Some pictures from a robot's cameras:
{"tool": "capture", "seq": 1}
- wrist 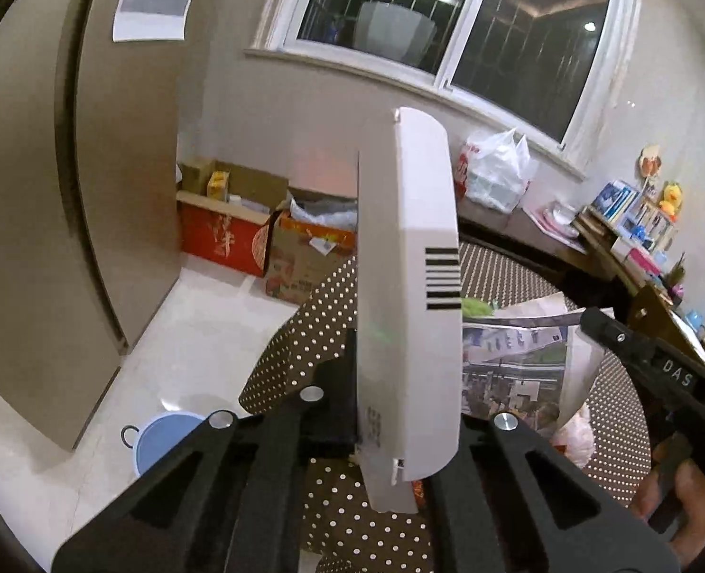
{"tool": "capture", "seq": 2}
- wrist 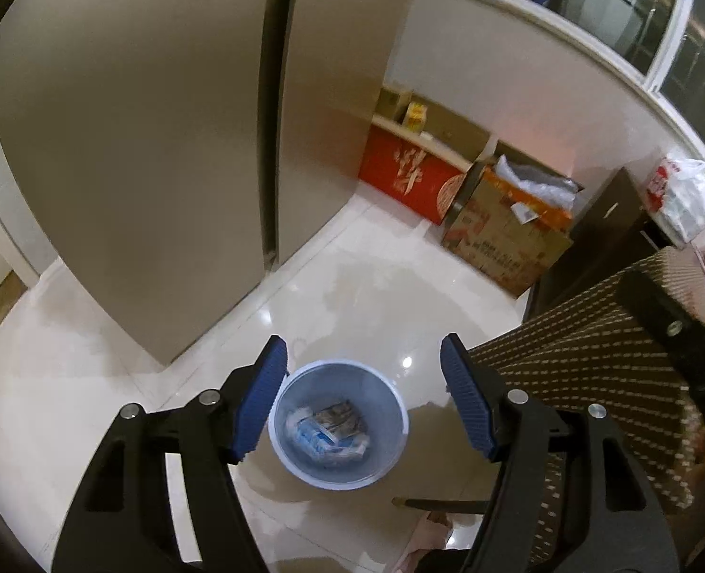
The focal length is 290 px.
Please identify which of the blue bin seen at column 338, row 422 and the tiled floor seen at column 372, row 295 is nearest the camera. It's the blue bin.
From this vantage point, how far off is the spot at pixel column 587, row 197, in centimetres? Close to 85.1 cm.
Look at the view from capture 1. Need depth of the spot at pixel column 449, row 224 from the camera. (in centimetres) The depth is 6.3 cm.
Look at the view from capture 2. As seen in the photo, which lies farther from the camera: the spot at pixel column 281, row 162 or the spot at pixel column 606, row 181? That's the spot at pixel column 606, row 181.
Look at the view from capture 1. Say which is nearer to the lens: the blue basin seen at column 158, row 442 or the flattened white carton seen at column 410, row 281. The flattened white carton, I think.
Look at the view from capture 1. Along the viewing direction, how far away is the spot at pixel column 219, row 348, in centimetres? Roughly 96.9 cm.
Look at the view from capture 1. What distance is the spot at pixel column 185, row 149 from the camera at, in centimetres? Around 114.2 cm.
